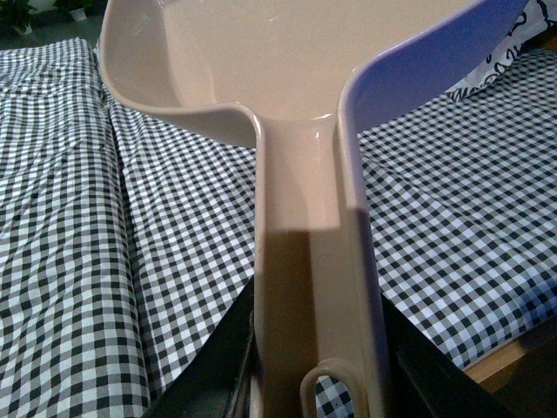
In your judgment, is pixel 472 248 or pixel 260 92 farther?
pixel 472 248

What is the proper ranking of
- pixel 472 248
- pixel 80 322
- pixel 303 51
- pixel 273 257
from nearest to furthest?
1. pixel 273 257
2. pixel 303 51
3. pixel 80 322
4. pixel 472 248

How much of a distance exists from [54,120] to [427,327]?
2.768 ft

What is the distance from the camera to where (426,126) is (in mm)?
687

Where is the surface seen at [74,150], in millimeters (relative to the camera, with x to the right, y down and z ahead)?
(-384, -119, 651)

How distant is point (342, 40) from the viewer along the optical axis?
0.18m

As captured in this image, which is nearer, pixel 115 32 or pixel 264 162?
pixel 264 162

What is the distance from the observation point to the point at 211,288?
1.567ft

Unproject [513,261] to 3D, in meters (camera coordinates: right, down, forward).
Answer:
(0.307, 0.063, 0.446)

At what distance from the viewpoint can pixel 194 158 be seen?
708 millimetres

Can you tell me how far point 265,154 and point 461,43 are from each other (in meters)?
0.07

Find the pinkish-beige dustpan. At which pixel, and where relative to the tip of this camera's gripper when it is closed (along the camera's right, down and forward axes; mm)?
[287,70], offset (-3, -98, 83)

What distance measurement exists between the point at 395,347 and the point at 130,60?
0.20 meters

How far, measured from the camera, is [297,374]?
0.266ft

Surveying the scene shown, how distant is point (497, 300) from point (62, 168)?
69.4 centimetres

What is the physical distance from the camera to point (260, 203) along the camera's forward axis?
0.09 meters

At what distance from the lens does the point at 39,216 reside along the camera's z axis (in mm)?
512

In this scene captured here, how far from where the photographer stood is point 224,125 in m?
0.12
